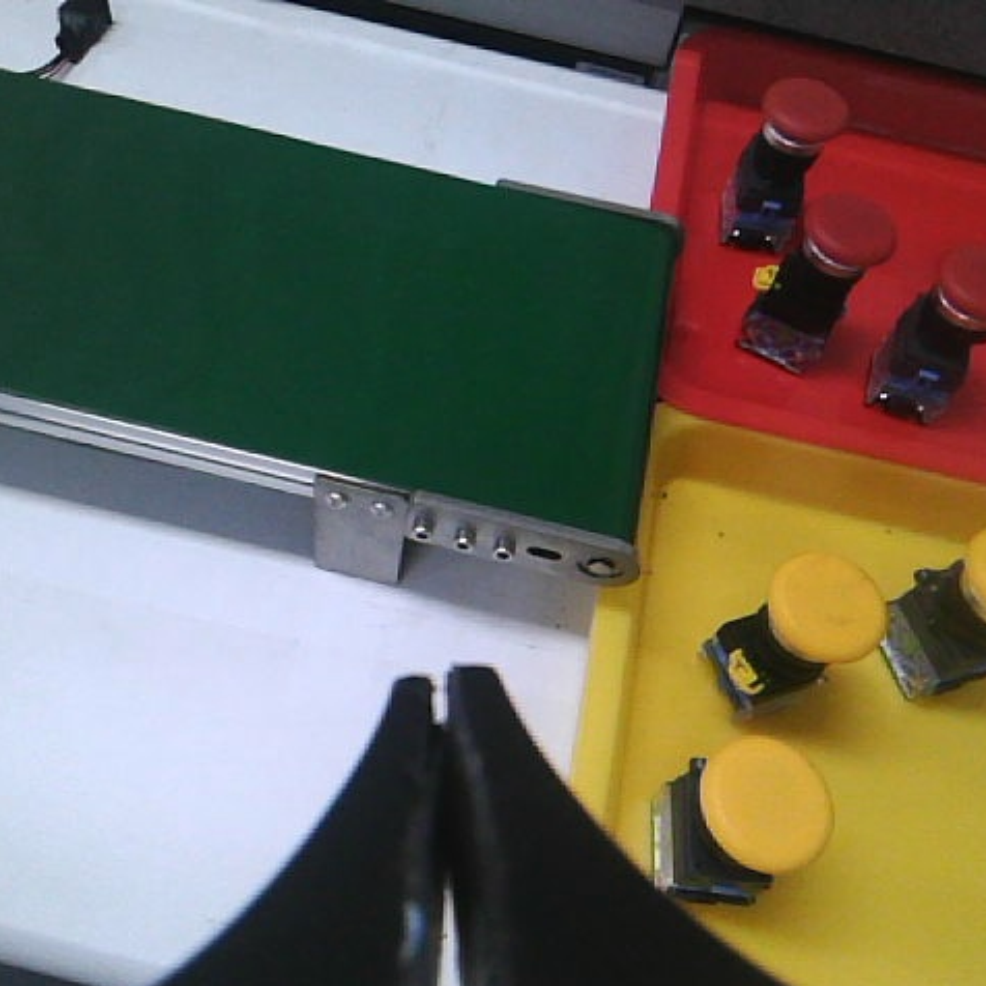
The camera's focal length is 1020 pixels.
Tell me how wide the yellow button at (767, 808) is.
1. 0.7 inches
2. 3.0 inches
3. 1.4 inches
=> 3
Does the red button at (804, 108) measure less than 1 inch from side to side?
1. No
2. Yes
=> 1
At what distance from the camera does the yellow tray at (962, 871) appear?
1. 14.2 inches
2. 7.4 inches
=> 1
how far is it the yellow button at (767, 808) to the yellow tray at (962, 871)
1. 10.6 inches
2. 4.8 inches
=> 2
